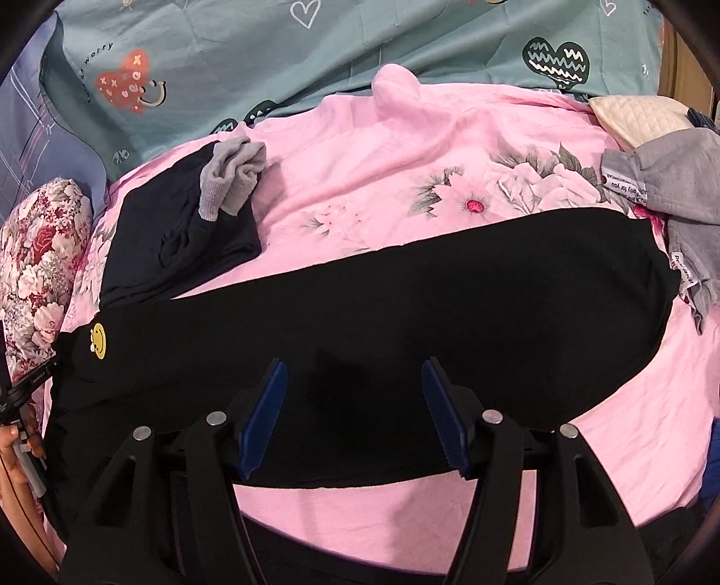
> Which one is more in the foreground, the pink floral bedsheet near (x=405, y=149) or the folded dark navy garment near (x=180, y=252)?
Closer: the folded dark navy garment
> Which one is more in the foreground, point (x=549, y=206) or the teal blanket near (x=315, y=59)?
Closer: point (x=549, y=206)
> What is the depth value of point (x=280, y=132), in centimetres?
Somewhere near 30.8 cm.
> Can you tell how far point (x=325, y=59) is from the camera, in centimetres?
Its depth is about 28.6 cm.
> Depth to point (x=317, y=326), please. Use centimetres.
I'd say 17.2 cm.
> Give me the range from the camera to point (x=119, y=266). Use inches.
Approximately 8.4 in.
